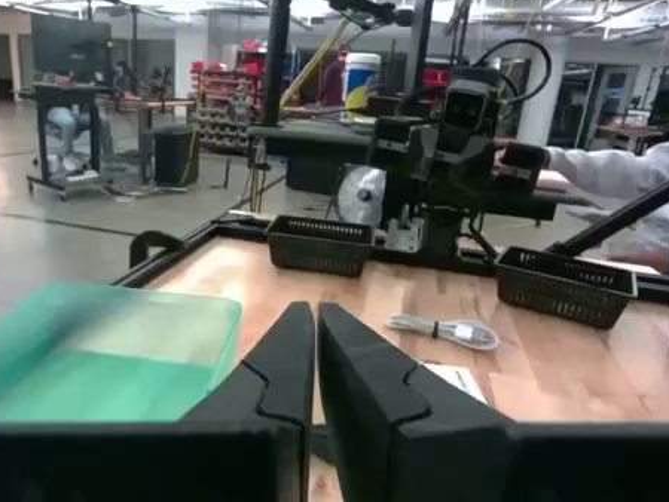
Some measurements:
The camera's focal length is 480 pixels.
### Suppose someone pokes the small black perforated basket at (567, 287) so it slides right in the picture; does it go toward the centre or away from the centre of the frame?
away from the centre

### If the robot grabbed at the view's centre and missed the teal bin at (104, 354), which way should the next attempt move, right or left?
left

